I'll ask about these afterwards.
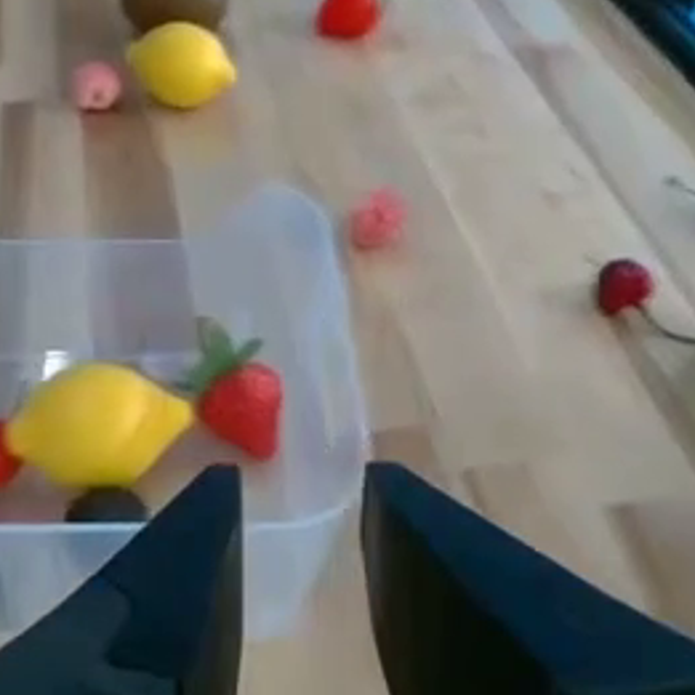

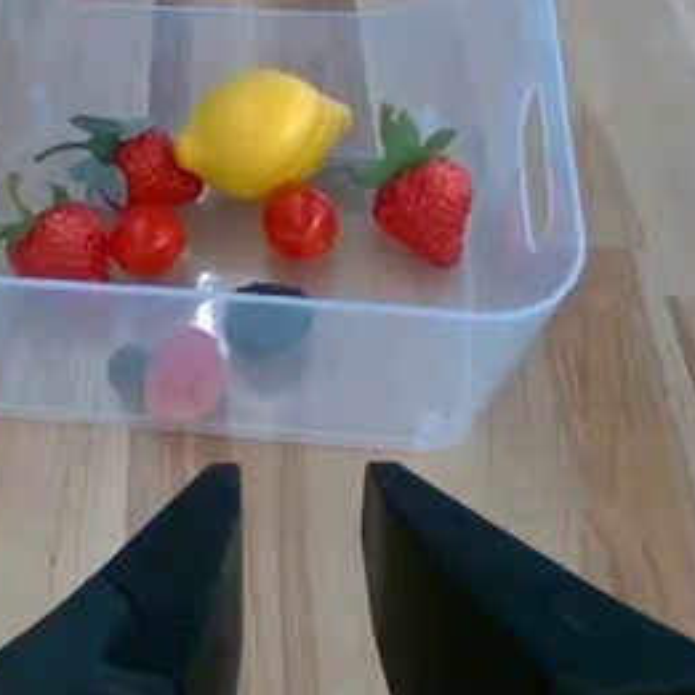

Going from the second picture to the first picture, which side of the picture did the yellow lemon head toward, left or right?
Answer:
left
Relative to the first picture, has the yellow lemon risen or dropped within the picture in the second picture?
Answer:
risen
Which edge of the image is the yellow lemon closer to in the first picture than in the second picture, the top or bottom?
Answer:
bottom
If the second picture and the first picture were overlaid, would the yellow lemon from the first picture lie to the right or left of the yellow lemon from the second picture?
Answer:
left
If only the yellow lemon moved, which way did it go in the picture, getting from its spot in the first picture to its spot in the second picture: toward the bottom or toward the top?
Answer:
toward the top
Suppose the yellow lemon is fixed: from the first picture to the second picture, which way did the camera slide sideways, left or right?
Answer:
left
